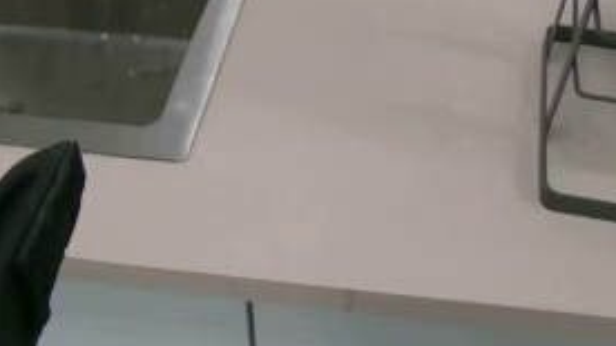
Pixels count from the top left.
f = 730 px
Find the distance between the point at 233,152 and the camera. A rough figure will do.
Approximately 412 millimetres.
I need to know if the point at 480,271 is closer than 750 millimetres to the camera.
Yes.
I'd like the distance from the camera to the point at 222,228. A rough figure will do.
Approximately 372 millimetres.
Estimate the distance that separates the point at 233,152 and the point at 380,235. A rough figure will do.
Approximately 98 millimetres.
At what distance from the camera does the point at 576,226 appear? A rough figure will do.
Approximately 384 millimetres.
